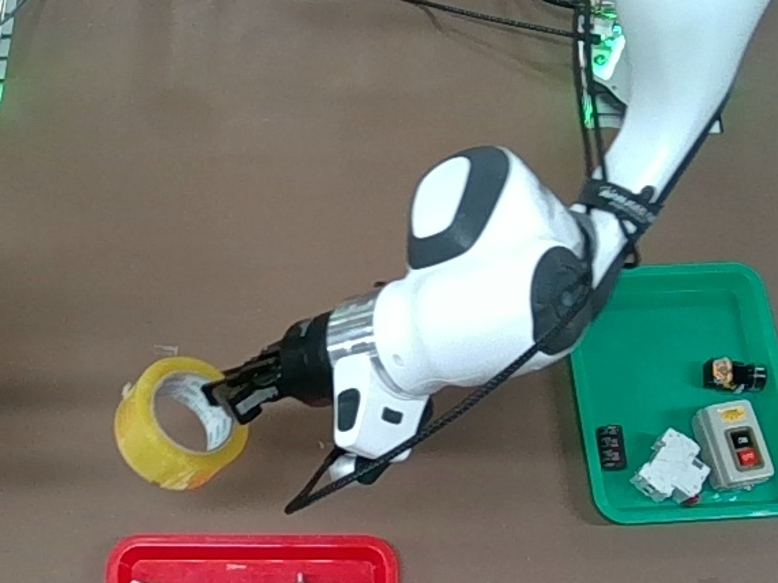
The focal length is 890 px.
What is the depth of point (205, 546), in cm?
103.8
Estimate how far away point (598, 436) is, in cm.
108.3
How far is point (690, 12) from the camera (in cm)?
59.3
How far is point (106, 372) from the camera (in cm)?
114.1
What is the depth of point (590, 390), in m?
1.11
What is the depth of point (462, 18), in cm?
131.5
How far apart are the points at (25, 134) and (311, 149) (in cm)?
40.5
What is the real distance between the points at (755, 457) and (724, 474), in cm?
4.0
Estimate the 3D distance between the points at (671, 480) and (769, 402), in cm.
18.1
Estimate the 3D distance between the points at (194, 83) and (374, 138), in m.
0.27
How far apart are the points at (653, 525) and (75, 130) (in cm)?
93.0
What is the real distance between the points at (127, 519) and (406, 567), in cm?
34.2
